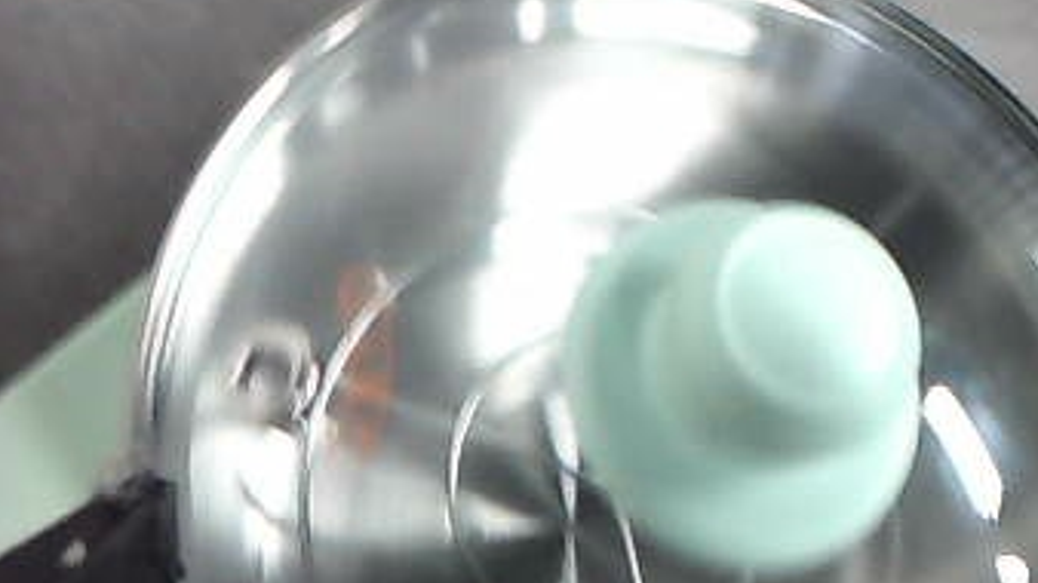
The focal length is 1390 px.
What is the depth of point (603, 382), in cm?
18.0
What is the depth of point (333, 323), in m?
0.197
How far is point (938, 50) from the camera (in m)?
0.236
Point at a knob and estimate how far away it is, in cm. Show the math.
Location: (747, 375)
Edges: (735, 571), (748, 203)
Span in pixels = √((748 - 735)² + (571 - 203)²) = 368 px
Real span ≈ 4.7 cm
Distance from the camera = focal length · real span / span in pixels = 1390 · 4.7 / 368 = 17.8 cm
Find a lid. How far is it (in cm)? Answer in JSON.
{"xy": [671, 455], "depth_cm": 17.5}
